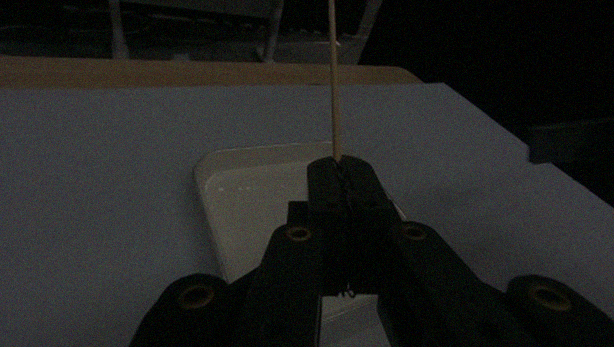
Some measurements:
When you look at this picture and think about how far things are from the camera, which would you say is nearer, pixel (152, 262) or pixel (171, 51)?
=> pixel (152, 262)
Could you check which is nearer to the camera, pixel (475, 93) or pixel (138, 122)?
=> pixel (138, 122)
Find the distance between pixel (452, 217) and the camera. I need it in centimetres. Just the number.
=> 29.9
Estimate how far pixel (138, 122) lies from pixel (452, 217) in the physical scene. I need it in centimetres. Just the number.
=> 30.2
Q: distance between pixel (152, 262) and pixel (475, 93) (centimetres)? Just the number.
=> 98.6
